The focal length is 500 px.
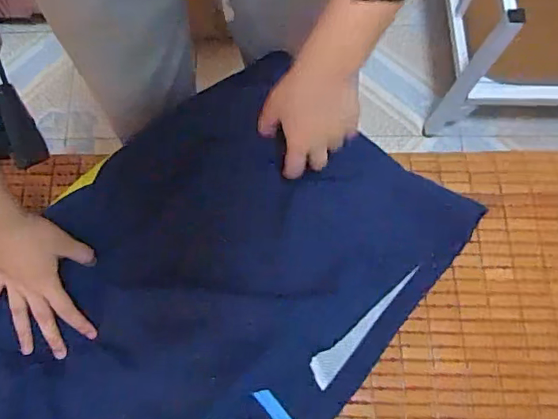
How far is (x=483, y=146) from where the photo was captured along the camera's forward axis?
1.22 meters

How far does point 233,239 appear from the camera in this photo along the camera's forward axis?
1.830ft

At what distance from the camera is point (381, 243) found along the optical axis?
54.1 centimetres

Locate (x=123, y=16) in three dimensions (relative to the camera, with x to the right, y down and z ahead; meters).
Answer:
(-0.168, -0.206, 0.524)

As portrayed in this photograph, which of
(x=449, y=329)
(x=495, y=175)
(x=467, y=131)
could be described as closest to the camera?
(x=449, y=329)

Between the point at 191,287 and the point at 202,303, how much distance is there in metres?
0.02

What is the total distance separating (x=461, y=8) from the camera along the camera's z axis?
3.576ft

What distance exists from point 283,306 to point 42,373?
0.843 ft

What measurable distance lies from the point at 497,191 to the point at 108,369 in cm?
47.4

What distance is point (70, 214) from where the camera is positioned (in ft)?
1.63

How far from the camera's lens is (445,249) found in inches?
20.90

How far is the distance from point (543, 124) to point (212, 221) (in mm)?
1008

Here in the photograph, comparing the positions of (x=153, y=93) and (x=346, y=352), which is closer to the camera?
(x=346, y=352)

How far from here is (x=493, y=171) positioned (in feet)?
2.06

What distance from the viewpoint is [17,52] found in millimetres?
1043

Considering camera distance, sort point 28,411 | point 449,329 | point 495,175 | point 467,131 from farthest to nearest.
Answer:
point 467,131 → point 495,175 → point 449,329 → point 28,411

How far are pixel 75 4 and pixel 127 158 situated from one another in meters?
0.17

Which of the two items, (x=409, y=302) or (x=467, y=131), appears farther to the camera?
(x=467, y=131)

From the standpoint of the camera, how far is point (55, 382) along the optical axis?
1.556ft

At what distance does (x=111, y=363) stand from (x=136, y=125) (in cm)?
28.4

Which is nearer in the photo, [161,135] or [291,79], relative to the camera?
[291,79]

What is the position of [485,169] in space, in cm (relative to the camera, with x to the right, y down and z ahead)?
(23.2, -4.6, 62.7)

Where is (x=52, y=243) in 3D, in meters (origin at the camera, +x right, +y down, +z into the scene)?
(-0.221, 0.033, 0.460)
